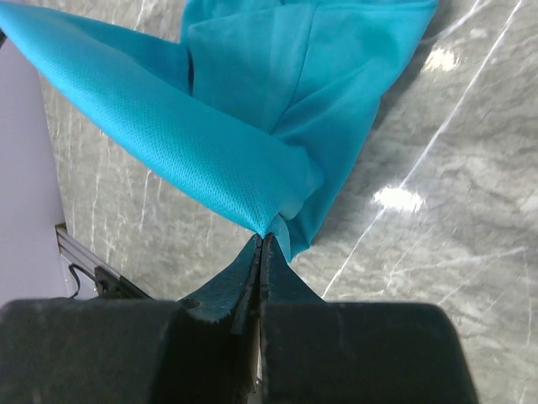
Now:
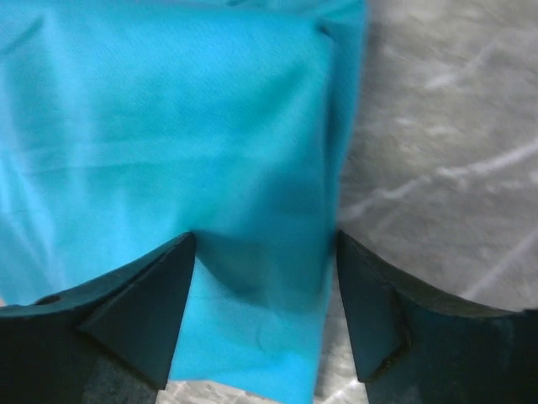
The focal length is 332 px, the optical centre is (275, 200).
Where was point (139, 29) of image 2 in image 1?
out of view
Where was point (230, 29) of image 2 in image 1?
out of view
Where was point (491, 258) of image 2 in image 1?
[455, 94]
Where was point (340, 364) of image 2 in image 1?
[368, 202]
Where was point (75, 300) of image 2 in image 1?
on the gripper
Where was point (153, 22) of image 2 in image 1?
out of view
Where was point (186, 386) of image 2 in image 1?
hidden
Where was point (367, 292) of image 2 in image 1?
on the gripper
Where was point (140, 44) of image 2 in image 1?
out of view
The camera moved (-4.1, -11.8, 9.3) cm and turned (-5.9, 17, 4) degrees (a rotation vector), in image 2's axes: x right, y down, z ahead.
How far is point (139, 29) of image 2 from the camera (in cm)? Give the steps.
Match in image 1: out of view, so can't triangulate
Depth ≈ 12.1 cm
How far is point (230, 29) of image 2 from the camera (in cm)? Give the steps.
Match in image 1: out of view, so can't triangulate
Depth ≈ 11.1 cm
